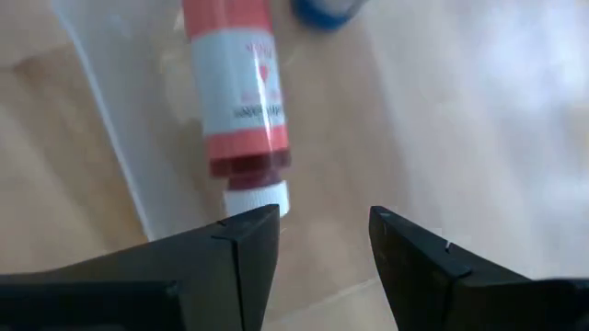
[request] Pick the nearer of point <511, 83> and point <155, 259>.
[reply] point <155, 259>
[request] What is the depth value of point <526, 101>? Answer in centimetres. No need to be exact.
[reply] 19 centimeters
[request] Checking: how far is point <102, 188> from my camera right now? Answer in centimetres. No need to be exact.
[reply] 14 centimeters
